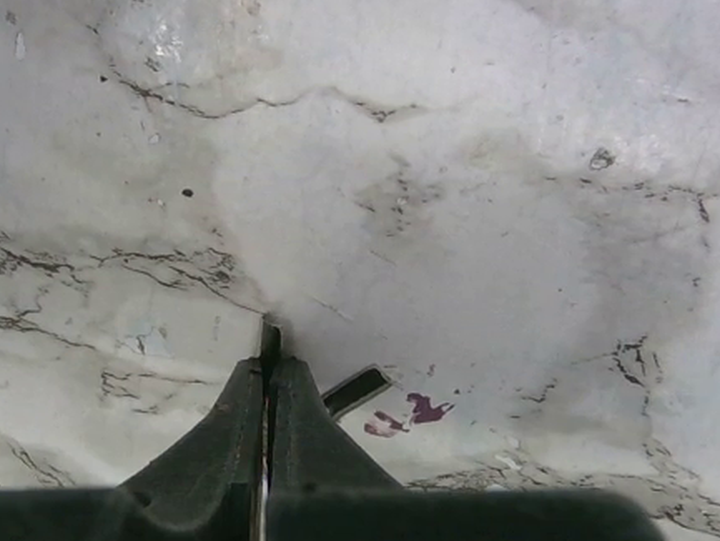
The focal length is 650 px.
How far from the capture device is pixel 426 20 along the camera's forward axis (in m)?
0.11

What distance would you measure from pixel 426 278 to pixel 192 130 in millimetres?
55

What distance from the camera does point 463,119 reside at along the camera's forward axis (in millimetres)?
116

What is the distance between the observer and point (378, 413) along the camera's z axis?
0.509 ft

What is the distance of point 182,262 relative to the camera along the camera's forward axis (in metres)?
0.14

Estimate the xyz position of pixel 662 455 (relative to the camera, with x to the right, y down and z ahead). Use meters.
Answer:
(0.069, 0.042, 0.153)

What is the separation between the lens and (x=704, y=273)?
0.419 feet

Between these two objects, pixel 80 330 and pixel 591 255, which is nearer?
pixel 591 255

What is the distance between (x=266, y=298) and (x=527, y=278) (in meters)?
0.05

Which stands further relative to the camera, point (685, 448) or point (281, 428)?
point (685, 448)

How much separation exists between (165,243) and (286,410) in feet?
0.16

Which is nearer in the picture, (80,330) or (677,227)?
(677,227)

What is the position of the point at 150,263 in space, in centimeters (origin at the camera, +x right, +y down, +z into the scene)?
(-4.6, -0.1, 13.9)

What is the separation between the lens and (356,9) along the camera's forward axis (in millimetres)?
108

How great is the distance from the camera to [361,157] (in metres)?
0.12

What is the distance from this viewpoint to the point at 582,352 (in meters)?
0.14

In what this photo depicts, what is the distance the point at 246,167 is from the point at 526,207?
0.05m
